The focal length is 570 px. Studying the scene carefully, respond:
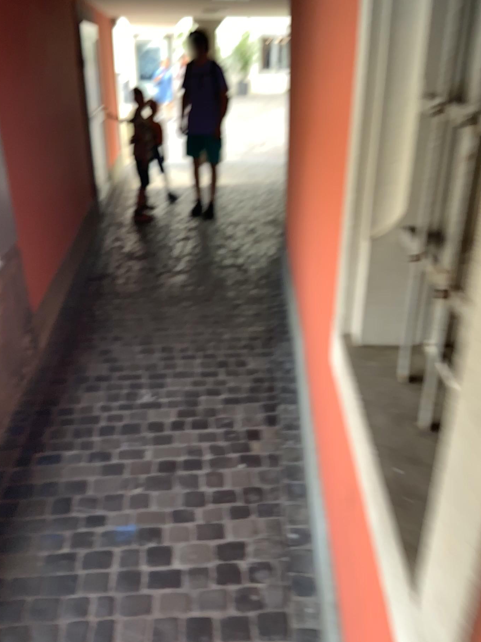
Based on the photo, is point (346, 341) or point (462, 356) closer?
point (462, 356)

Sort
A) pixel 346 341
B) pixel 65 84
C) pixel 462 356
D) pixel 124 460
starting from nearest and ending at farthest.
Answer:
pixel 462 356, pixel 346 341, pixel 124 460, pixel 65 84

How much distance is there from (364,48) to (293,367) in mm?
2036

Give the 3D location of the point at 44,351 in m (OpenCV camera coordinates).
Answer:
(-1.08, 0.17, 3.13)

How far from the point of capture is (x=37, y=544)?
192 centimetres

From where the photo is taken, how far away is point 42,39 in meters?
3.58

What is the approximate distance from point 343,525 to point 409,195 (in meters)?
0.80

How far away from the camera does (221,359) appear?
310 cm

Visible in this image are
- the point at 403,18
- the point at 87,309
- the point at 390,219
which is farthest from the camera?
the point at 87,309

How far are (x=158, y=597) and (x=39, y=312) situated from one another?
6.47 feet

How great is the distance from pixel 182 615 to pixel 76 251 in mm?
3470

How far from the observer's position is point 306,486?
2.16m

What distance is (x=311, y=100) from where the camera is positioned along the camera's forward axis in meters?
2.63

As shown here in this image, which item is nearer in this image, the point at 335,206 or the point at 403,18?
the point at 403,18

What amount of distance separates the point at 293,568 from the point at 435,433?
1.01 metres

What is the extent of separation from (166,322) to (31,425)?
120 centimetres

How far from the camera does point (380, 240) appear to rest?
125cm

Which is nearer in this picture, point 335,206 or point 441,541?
point 441,541

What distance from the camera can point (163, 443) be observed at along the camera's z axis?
2424 millimetres

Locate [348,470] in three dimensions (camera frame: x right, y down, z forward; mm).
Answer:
(255, 352, 1349)

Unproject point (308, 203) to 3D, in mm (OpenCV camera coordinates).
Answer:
(325, -556, 2693)

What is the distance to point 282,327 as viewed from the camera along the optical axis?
11.4 ft

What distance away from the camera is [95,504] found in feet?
6.85
